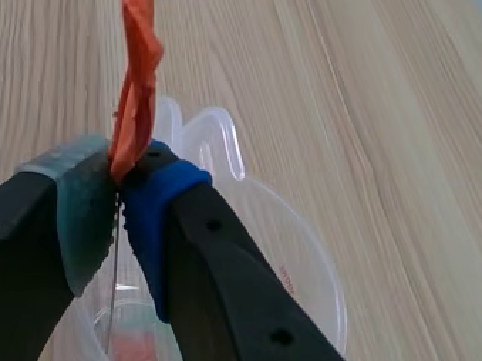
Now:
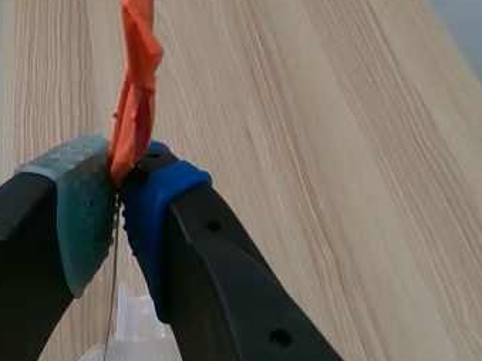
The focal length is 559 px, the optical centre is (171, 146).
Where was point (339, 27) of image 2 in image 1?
out of view
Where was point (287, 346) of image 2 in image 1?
on the gripper
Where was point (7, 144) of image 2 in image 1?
out of view
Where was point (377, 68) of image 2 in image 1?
out of view
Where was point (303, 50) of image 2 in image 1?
out of view
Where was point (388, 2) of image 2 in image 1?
out of view
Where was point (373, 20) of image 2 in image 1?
out of view
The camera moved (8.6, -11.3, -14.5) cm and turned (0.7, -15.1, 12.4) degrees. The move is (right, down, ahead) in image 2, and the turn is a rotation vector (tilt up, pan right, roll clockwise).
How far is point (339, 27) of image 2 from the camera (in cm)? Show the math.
Same point in image 1: out of view, so can't triangulate
Depth ≈ 62.2 cm
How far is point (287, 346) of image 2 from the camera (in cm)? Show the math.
Same point in image 1: it moves with the camera, so can't triangulate
Depth ≈ 6.5 cm
